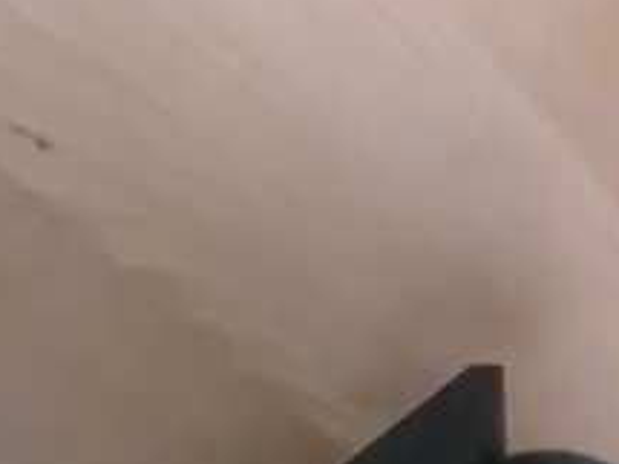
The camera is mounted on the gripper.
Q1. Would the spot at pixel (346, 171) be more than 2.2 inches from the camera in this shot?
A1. yep

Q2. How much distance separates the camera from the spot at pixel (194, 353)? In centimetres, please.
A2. 10.8 centimetres or so.

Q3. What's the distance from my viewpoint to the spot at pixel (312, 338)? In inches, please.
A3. Roughly 4.4 inches.

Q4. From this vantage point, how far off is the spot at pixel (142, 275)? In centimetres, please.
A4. Depth: 10.6 centimetres.

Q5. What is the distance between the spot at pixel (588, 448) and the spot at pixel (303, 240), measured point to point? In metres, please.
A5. That's roughly 0.049 metres.

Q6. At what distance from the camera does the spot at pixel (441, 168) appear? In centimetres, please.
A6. The spot at pixel (441, 168) sits about 11.2 centimetres away.

